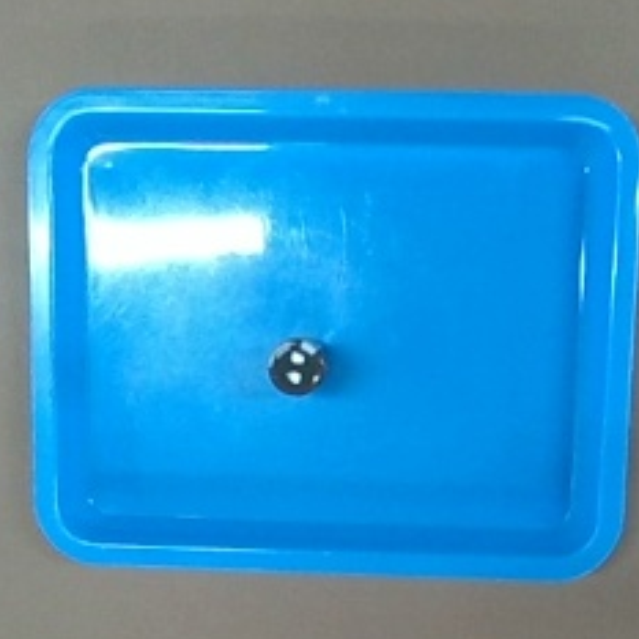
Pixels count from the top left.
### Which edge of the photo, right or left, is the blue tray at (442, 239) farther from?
Left.

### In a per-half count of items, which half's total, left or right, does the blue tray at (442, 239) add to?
Right.

